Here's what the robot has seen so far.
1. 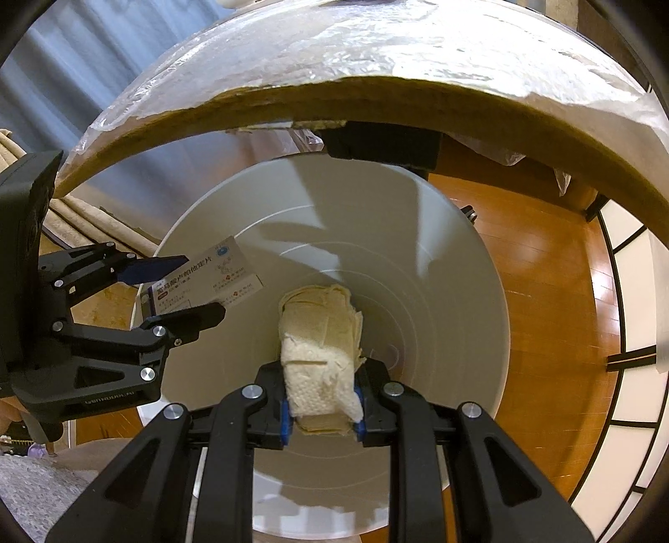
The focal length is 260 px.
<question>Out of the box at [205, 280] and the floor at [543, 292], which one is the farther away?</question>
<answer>The floor is the more distant one.</answer>
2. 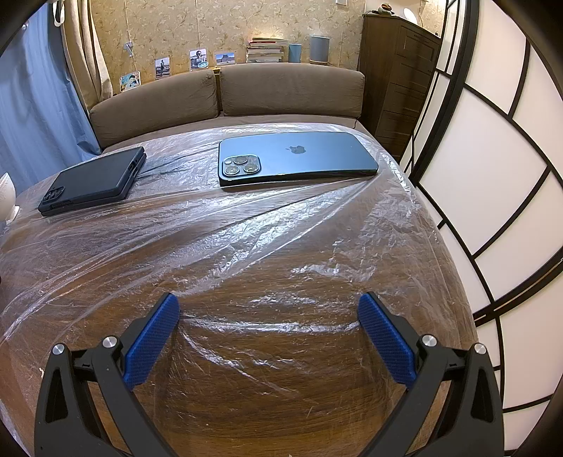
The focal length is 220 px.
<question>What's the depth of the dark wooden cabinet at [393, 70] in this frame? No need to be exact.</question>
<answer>It's about 87 centimeters away.</answer>
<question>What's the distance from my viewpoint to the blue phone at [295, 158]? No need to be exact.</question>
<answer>Depth: 18 centimeters.</answer>
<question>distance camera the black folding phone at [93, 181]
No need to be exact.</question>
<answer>16 centimeters, roughly.</answer>
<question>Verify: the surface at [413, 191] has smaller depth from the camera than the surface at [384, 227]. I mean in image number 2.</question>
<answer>Nope.</answer>
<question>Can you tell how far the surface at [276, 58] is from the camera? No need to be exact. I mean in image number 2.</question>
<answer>Depth: 106 centimeters.</answer>
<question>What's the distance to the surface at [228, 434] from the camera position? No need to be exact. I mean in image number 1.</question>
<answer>Somewhere near 6 centimeters.</answer>
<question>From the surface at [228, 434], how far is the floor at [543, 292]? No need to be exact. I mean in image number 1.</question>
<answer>Approximately 108 centimeters.</answer>
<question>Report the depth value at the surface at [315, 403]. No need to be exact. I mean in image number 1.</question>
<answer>Roughly 8 centimeters from the viewpoint.</answer>
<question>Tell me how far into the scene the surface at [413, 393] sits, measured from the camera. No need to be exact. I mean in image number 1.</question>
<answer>That's 7 centimeters.</answer>
